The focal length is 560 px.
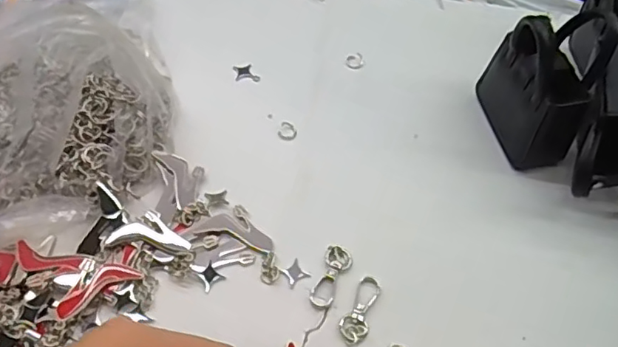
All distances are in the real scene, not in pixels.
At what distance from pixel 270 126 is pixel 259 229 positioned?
3.42 inches

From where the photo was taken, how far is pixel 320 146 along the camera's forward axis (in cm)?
39.0

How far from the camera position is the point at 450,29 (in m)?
0.467

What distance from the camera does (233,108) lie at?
0.402m

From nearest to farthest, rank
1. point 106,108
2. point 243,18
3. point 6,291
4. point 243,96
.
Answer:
point 6,291 → point 106,108 → point 243,96 → point 243,18

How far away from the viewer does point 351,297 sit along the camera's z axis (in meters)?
0.318

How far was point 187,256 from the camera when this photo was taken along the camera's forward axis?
327 millimetres

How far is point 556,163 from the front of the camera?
0.383 meters

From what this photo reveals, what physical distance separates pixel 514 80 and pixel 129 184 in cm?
25.3

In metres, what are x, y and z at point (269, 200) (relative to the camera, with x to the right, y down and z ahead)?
(-0.025, 0.017, 0.359)

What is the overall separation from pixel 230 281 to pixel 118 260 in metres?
0.065

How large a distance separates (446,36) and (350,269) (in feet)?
0.765

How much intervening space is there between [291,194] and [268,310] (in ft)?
0.265

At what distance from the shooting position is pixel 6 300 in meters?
0.302

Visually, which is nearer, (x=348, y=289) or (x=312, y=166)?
(x=348, y=289)

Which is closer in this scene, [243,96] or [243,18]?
[243,96]

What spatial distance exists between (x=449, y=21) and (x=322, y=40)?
112 millimetres

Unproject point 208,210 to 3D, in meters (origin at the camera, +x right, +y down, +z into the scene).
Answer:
(-0.062, 0.023, 0.346)

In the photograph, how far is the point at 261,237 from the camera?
13.33 inches

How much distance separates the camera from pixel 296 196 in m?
0.363

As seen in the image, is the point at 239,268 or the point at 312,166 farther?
the point at 312,166

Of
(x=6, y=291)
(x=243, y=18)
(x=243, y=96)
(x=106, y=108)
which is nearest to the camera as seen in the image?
(x=6, y=291)

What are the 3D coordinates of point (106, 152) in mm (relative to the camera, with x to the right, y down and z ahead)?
(-124, -13, 342)
